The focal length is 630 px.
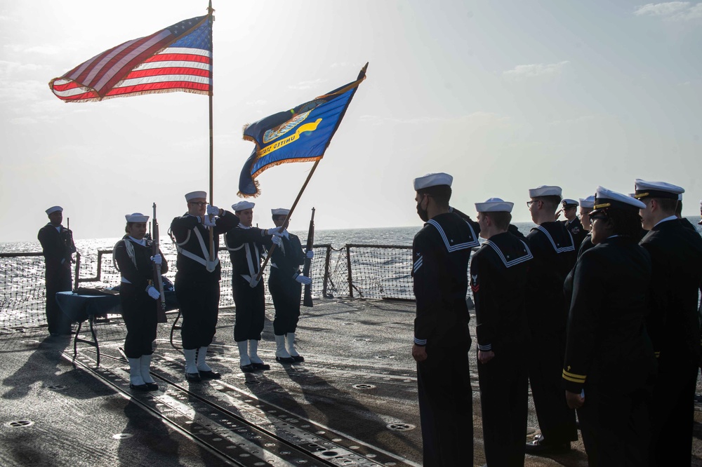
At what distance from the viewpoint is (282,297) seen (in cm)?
893

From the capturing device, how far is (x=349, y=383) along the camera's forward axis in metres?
7.48

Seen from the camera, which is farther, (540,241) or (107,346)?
(107,346)

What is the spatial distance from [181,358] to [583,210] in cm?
594

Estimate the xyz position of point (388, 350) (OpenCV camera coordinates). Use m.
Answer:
(0.56, 1.76, 9.42)

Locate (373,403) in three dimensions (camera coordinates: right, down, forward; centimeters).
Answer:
(24, 179, 662)

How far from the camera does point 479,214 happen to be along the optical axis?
4.79 meters

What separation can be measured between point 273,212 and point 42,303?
2155 cm

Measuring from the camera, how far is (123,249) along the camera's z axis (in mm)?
7539

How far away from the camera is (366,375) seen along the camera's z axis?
25.9ft

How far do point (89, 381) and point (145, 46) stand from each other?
14.6ft

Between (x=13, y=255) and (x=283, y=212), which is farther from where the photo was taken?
(x=13, y=255)

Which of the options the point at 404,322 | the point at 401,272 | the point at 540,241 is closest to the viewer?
the point at 540,241

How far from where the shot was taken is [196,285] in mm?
7902

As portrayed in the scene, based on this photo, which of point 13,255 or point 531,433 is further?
point 13,255

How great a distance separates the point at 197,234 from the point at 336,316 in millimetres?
5545

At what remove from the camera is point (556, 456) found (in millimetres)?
5035

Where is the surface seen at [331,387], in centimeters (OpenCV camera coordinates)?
(-22, 179, 734)

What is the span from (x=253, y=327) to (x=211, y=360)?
3.56ft

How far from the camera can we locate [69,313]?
9.42 m

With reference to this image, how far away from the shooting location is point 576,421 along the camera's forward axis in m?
6.27

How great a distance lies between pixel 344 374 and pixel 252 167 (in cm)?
307

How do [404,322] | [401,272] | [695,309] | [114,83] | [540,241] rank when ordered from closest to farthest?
[695,309]
[540,241]
[114,83]
[404,322]
[401,272]
